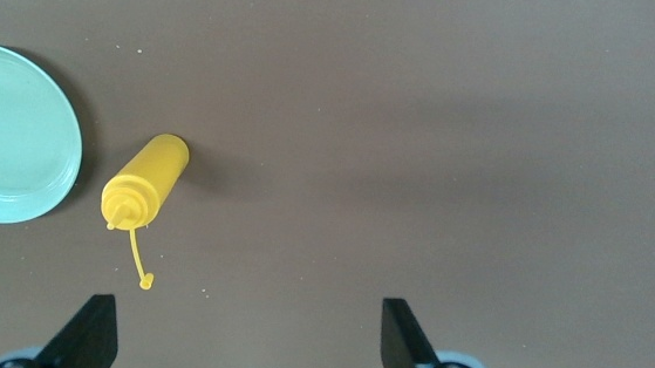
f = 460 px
Tell the distance of the fingers tips to the yellow squeeze bottle. (in centimeters) Return JSON. Answer: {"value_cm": 22.7}
